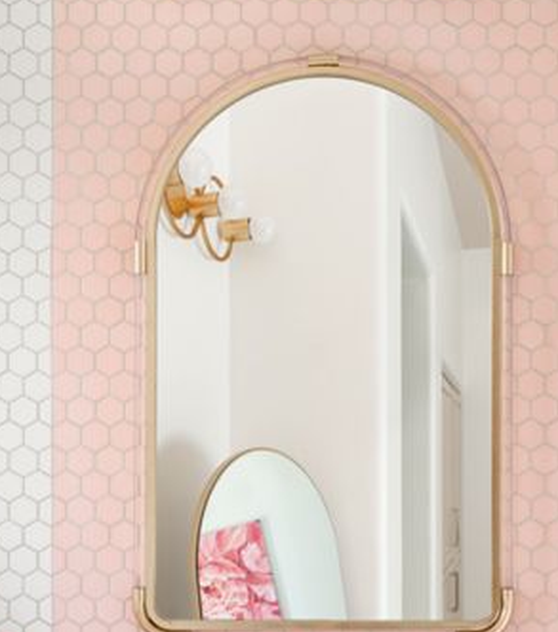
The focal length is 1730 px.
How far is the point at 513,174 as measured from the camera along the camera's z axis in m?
2.78

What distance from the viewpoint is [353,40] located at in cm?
278

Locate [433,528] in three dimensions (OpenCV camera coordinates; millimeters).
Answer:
(242, 334, 2719)

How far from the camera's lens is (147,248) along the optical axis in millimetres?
2757

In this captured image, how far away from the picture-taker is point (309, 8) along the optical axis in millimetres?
2786

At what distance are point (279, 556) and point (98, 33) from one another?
89 cm

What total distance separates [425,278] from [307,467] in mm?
350

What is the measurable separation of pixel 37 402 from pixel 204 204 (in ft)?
1.37

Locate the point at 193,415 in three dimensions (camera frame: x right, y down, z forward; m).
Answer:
(-0.14, 0.16, 2.74)

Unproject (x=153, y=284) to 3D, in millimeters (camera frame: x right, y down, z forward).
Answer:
(-200, -50, 2758)

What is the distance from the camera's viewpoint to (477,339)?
274 cm

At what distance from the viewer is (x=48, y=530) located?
109 inches

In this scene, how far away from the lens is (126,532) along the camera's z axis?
2768mm

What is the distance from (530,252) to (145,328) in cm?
63

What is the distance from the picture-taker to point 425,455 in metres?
2.72

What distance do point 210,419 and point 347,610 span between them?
37 cm

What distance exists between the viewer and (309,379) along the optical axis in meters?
2.72

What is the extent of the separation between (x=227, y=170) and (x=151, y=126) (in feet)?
0.49
